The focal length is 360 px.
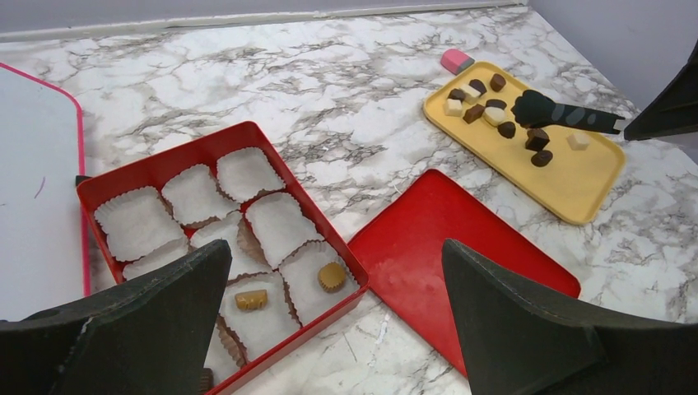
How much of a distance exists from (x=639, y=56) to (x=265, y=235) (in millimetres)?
805

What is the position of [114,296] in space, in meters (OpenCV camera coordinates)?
(-0.058, 0.023, 0.086)

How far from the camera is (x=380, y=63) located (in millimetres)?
636

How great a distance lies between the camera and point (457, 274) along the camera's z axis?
12.8 cm

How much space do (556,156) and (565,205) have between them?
3.81 inches

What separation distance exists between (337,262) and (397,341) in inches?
4.23

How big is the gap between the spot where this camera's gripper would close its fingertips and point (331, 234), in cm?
23.7

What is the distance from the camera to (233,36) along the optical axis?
1.996ft

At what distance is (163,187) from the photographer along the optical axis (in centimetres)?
42.5

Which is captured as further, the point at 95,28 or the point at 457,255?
the point at 95,28

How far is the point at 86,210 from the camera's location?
0.35 metres

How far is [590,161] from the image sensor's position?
586 millimetres

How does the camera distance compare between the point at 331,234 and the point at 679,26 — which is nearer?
the point at 331,234

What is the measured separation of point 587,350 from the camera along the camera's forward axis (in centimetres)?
5.9

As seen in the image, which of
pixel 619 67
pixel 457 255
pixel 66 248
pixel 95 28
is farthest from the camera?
pixel 619 67

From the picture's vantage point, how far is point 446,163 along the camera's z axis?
0.53 meters

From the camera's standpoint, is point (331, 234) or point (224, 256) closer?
point (224, 256)

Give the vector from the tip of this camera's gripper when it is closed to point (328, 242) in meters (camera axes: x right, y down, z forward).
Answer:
(-0.019, 0.027, 0.255)

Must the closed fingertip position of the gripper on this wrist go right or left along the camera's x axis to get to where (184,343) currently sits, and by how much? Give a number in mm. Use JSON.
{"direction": "left", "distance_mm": 43}

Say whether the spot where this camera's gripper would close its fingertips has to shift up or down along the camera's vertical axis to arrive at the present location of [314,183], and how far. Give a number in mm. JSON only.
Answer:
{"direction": "up", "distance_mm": 42}

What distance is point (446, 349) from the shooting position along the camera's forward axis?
0.39 meters

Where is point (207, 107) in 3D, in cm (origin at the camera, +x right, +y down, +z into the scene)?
(-20.9, -13.7, 51.4)

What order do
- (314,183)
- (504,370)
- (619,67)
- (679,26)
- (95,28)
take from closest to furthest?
(504,370) < (314,183) < (95,28) < (679,26) < (619,67)

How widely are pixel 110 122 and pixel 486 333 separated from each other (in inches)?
21.17

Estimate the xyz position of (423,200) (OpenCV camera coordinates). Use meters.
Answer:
(0.097, -0.002, 0.487)

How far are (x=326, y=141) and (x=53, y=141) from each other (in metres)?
0.32

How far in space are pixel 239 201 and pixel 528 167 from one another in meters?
0.43
